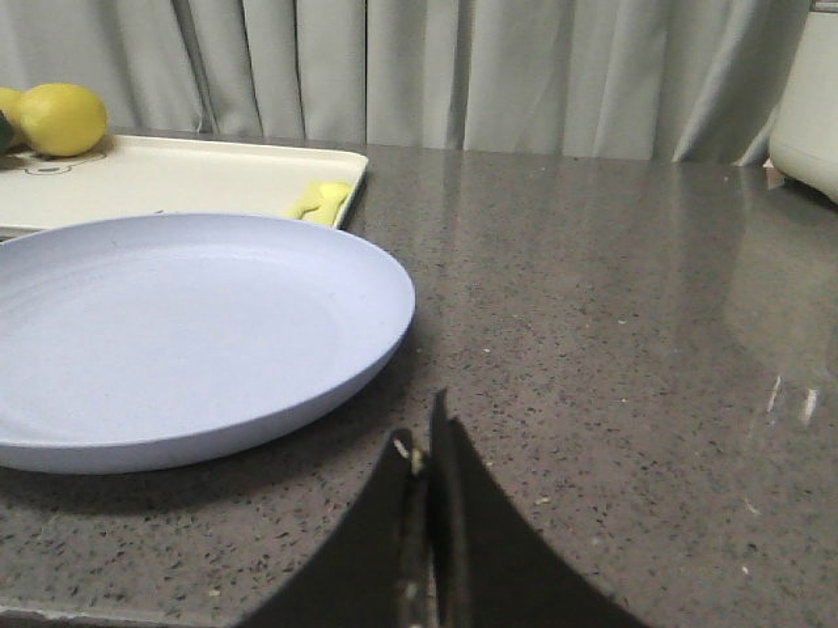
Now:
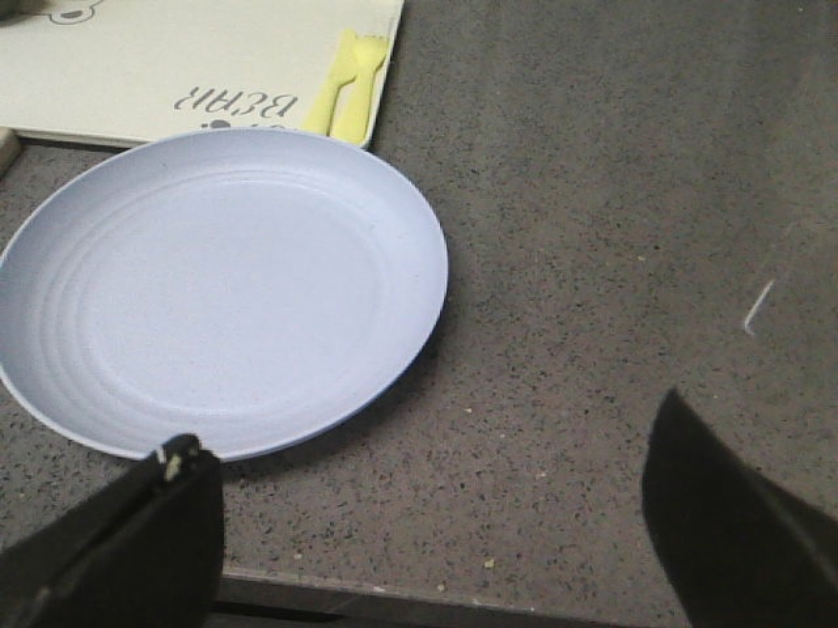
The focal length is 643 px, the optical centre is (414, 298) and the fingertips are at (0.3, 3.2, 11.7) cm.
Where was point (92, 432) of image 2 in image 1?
out of view
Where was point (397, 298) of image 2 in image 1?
[358, 341]
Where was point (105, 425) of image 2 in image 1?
out of view
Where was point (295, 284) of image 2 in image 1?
[243, 337]
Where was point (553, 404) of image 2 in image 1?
[547, 436]
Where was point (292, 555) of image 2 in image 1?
[206, 592]
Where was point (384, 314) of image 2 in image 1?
[343, 355]
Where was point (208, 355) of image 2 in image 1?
[129, 391]
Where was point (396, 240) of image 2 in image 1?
[358, 298]
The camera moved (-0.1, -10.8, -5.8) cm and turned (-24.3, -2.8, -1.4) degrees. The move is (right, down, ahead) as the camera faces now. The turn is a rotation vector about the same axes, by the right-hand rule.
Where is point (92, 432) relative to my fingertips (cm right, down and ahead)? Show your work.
Match in image 1: out of view, so can't triangulate
Depth by eye: about 27.9 cm
Right of the camera: about -13.8 cm
Down from the camera: about 5.7 cm
From the fingertips = (right, down, depth) - fingertips = (-13.8, 5.7, 27.9) - (0.3, 3.2, 11.7) = (-14.1, 2.5, 16.2) cm
Is that point where the fingertips would close? no
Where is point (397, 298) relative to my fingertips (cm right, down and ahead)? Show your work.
Match in image 1: (358, 341)
Lens distortion: small
With the camera's turn undone = (358, 341) rotated by (24.3, 2.8, 1.4) degrees = (390, 57)
Parallax in y = 57 - 298 = -241 px
Pixels from centre = 57 - 298 = -241 px
Depth = (focal length * move down - pixels from centre * move ahead) / parallax = (643 * (-10.8) - (-241) * (-5.8)) / (-241) = (-6944.4 - 1397.8) / (-241) = -8342.2 / (-241) = 34.6 cm
Right of the camera = (x - centre x) * depth / focal length = (397 - 414) * 34.6 / 643 = -0.9 cm
Down from the camera = (y - centre y) * depth / focal length = (298 - 298) * 34.6 / 643 = 0.0 cm
From the fingertips = (right, down, depth) - fingertips = (-0.9, 0.0, 34.6) - (0.3, 3.2, 11.7) = (-1.2, -3.2, 22.9) cm
Is that point where the fingertips would close? no
